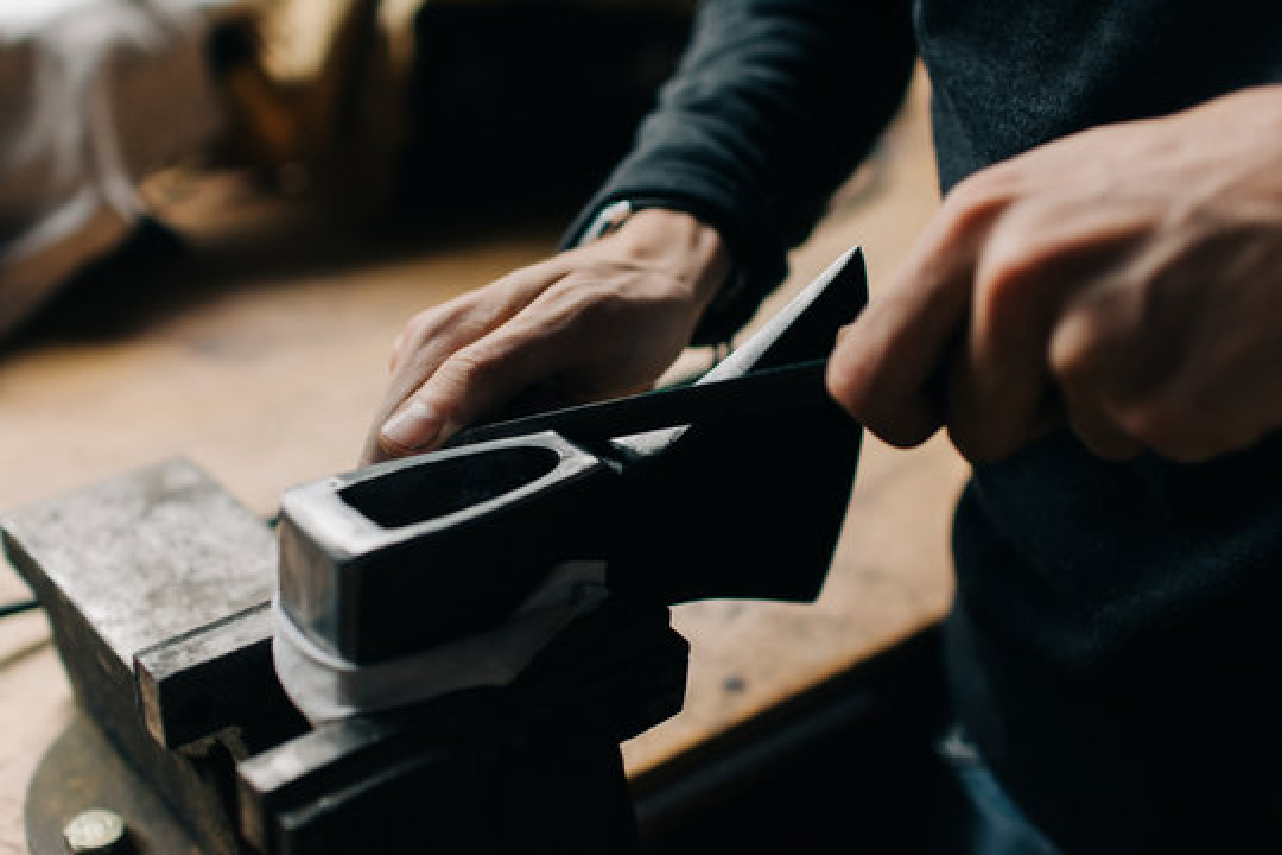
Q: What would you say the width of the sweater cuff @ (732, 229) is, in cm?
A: 7.8 centimetres
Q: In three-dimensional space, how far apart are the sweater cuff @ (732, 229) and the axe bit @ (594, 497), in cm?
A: 19.5 centimetres
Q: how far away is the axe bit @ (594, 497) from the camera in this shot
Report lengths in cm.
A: 52.8 centimetres
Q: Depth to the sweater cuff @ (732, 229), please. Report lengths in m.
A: 0.689 metres
